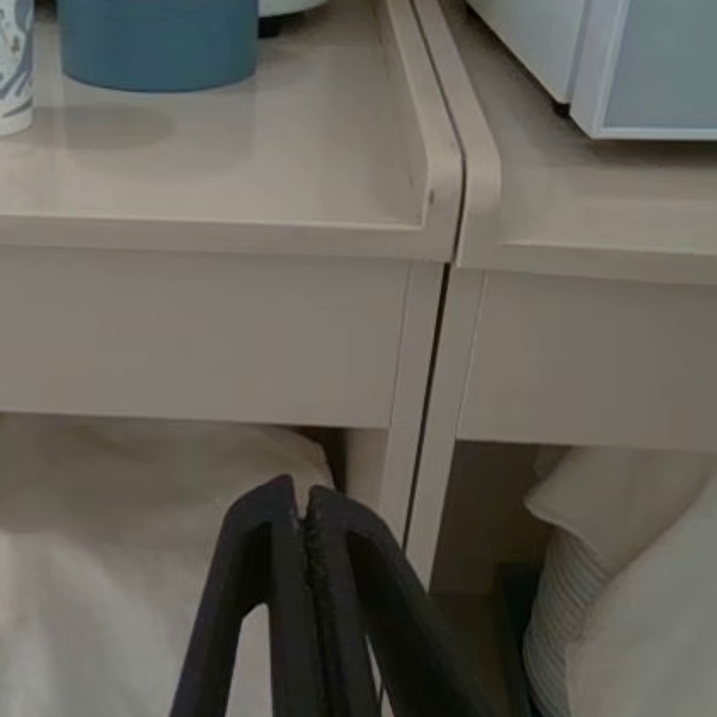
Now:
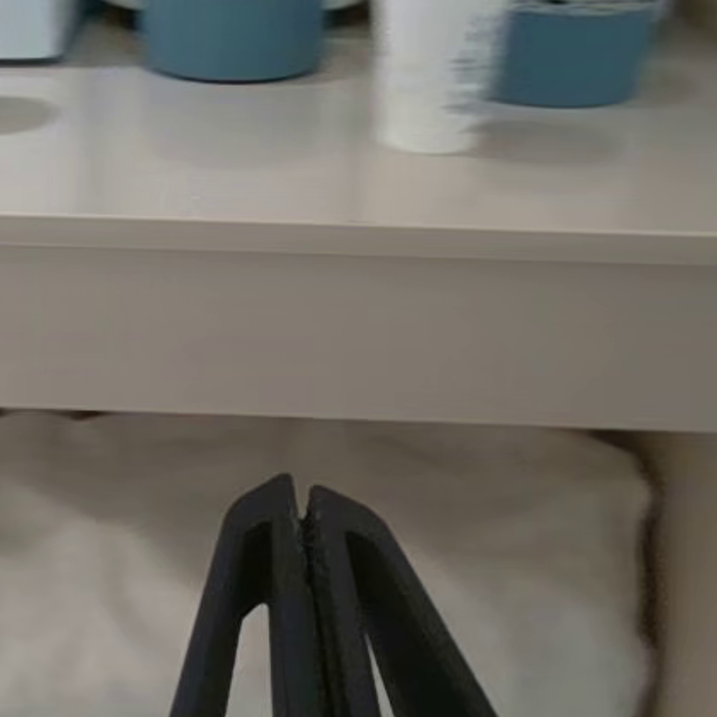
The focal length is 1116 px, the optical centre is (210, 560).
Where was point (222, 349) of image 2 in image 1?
out of view
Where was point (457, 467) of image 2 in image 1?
[144, 458]
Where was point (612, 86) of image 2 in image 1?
[207, 71]
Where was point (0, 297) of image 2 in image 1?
out of view
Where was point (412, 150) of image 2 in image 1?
out of view
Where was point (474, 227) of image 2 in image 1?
out of view
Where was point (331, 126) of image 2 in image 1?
out of view
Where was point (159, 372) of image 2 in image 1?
out of view
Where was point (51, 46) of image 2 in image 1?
out of view
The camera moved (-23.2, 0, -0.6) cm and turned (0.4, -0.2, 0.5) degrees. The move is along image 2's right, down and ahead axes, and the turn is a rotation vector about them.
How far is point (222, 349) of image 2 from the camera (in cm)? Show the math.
Match in image 1: out of view, so can't triangulate
Estimated depth ~ 54.3 cm
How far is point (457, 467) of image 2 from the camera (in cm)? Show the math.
Match in image 1: (144, 458)
Lens distortion: small
With the camera's turn undone = (144, 458) rotated by (-0.4, 0.2, -0.5) degrees = (147, 466)
Parallax in x = 147 - 457 = -310 px
Pixels from centre = 147 - 210 = -63 px
Depth = (focal length * move right - pixels from centre * move ahead) / parallax = (1116 * (-23.2) - (-63) * (-0.6)) / (-310) = (-25891.2 - 37.8) / (-310) = -25929 / (-310) = 83.6 cm
